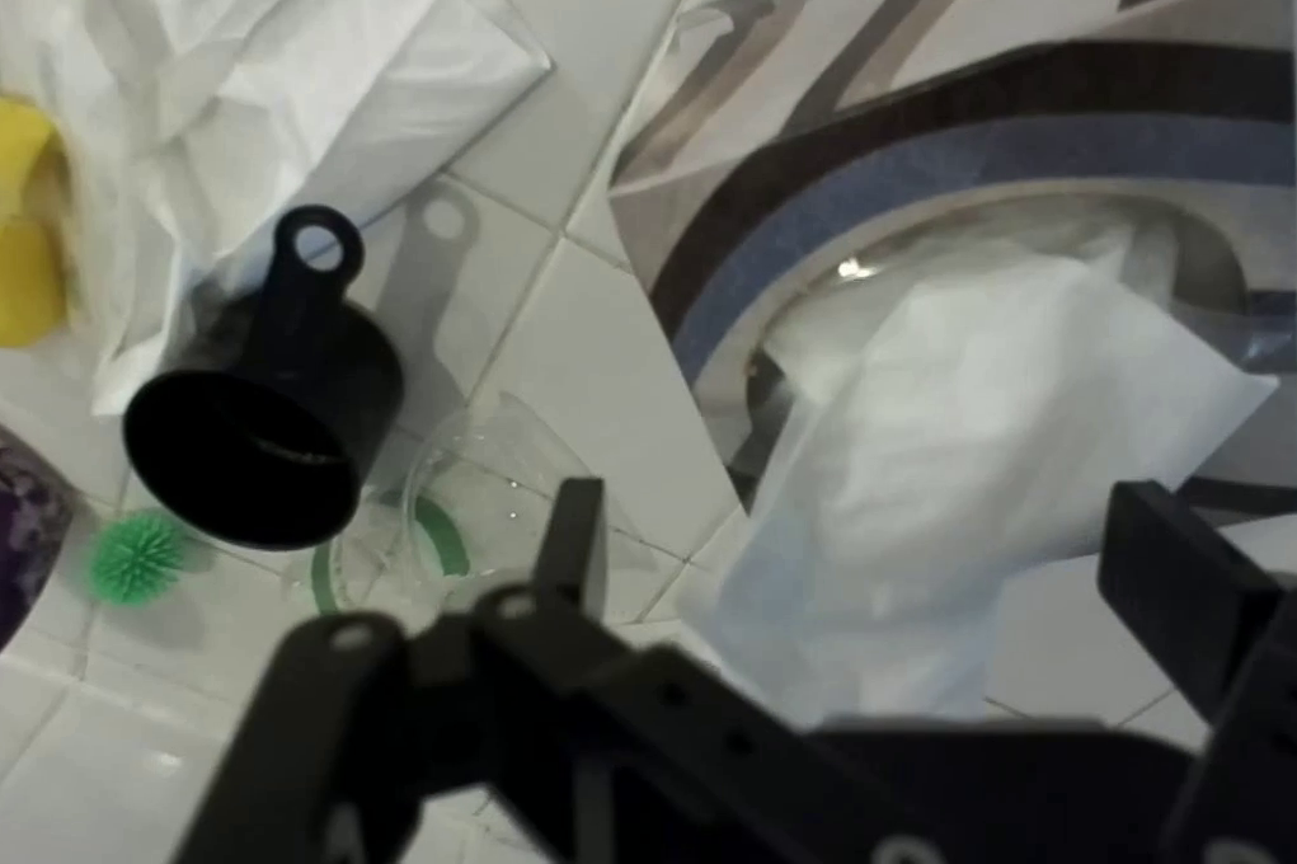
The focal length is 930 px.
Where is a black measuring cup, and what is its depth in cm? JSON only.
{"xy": [259, 423], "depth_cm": 35.6}
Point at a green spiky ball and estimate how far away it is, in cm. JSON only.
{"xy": [136, 563], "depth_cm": 39.0}
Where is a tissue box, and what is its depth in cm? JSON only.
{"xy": [898, 90], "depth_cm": 15.3}
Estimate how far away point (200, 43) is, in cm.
28.2
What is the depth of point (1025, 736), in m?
0.095
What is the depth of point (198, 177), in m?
0.301
